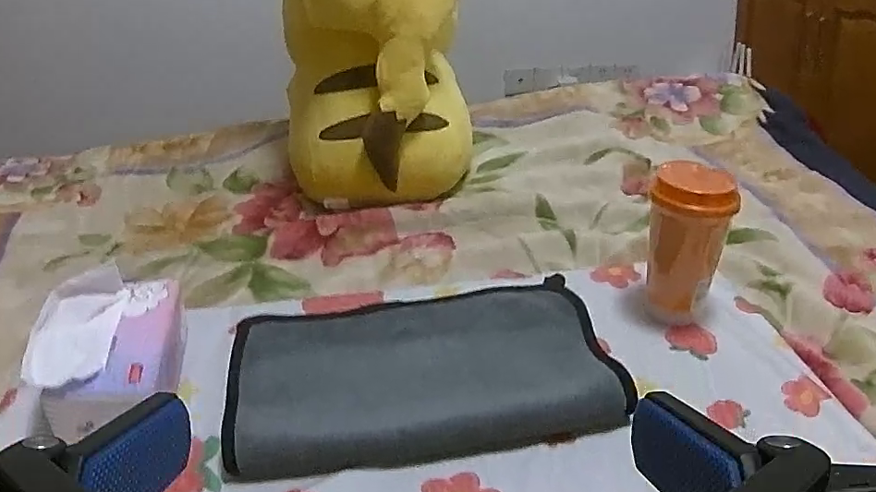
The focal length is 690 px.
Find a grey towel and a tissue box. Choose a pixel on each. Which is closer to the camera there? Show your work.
Grey towel: pixel (493, 369), depth ~ 51.8 cm
Tissue box: pixel (144, 361), depth ~ 46.5 cm
Comparison: 46.5 < 51.8
Answer: tissue box
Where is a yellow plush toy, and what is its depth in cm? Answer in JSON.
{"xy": [381, 119], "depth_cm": 75.8}
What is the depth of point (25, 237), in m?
0.77
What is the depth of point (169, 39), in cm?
163.1
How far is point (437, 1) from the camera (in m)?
0.74
